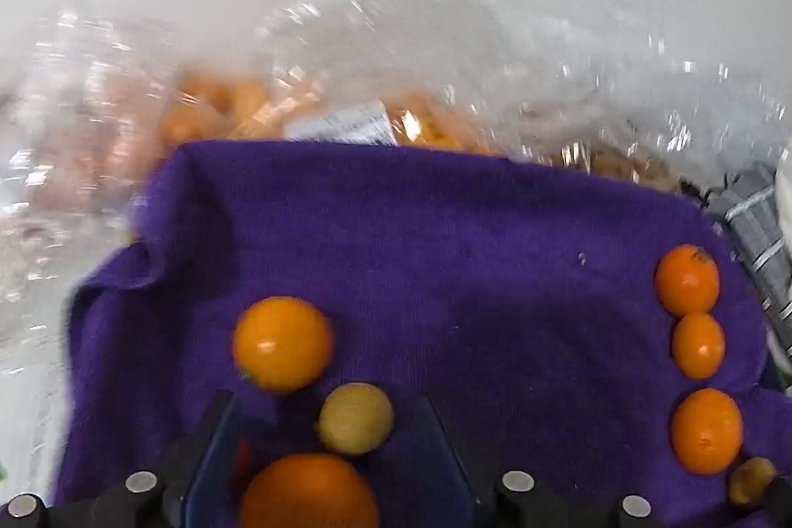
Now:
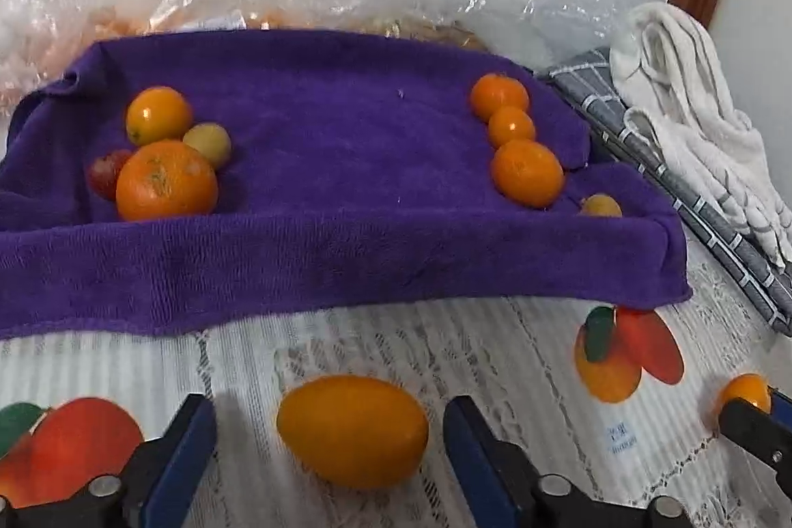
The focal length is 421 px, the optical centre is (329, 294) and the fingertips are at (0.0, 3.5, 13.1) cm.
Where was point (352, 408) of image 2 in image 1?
out of view
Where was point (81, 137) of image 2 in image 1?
[169, 345]
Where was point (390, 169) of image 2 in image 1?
[568, 432]
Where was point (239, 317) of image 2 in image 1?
out of view
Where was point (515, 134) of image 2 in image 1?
[704, 365]
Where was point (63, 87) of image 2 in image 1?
[136, 278]
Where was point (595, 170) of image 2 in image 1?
[762, 396]
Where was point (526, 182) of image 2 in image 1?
[707, 460]
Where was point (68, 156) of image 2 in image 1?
[154, 390]
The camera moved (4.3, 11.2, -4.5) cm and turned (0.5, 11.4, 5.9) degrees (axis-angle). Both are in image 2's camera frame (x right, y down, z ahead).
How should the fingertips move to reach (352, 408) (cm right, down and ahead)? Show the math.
In image 1: out of view, so can't triangulate
Depth ≈ 10.3 cm
Right of the camera = (x - centre x) · depth / focal length = (352 - 329) · 10.3 / 421 = 0.6 cm
Down from the camera = (y - centre y) · depth / focal length = (408 - 294) · 10.3 / 421 = 2.8 cm
Offset = (right, down, depth) - fingertips = (0.6, 2.8, 10.3) - (0.0, 3.5, 13.1) = (0.6, -0.7, -2.8) cm
Would closing now pinch that exact spot? maybe
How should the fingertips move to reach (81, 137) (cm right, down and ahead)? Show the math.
In image 1: (169, 345)
Lens distortion: too large to triangulate
Depth ≈ 18.6 cm
Right of the camera ≈ -13.3 cm
Down from the camera ≈ -8.4 cm
Offset = (right, down, depth) - fingertips = (-13.3, -8.4, 18.6) - (0.0, 3.5, 13.1) = (-13.3, -11.9, 5.5) cm
Would closing now pinch that exact spot? no
